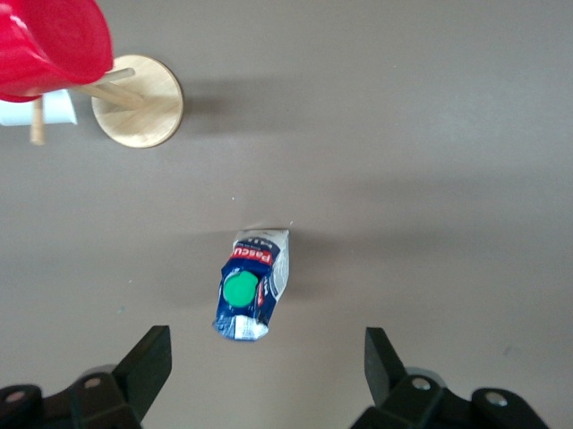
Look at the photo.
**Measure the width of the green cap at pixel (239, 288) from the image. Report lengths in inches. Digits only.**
1.4

